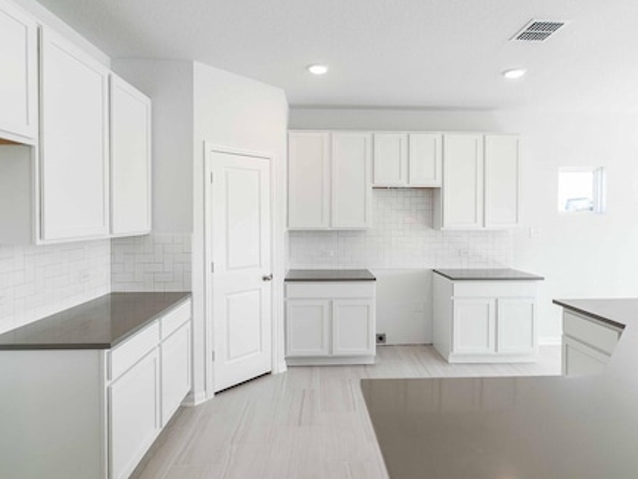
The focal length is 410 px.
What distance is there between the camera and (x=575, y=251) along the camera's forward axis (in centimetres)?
470

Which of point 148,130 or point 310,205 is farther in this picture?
point 310,205

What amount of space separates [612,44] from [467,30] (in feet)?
3.57

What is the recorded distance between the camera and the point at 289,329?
4025 mm

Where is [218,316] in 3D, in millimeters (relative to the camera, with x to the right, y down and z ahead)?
(-810, 621, 3376)

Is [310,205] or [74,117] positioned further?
[310,205]

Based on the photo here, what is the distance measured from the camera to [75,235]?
222cm

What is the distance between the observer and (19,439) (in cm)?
192

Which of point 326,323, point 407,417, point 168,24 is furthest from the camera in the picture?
point 326,323

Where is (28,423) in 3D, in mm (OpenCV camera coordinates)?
(-1322, 840, 1921)

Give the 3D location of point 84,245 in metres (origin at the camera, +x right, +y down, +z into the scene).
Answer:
(-1.61, 0.04, 2.89)

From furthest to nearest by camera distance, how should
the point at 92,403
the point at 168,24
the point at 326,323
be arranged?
the point at 326,323
the point at 168,24
the point at 92,403

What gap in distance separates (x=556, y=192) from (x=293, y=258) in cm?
310

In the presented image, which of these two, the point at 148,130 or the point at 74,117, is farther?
the point at 148,130

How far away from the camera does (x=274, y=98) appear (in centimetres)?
386

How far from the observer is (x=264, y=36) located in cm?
277

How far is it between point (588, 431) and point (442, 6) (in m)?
2.24

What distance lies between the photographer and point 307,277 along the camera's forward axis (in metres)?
4.09

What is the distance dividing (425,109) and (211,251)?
2.90 meters

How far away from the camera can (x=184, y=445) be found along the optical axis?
266 centimetres

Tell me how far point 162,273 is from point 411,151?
2729 millimetres

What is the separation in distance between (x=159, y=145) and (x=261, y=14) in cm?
130

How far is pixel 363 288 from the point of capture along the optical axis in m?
4.04
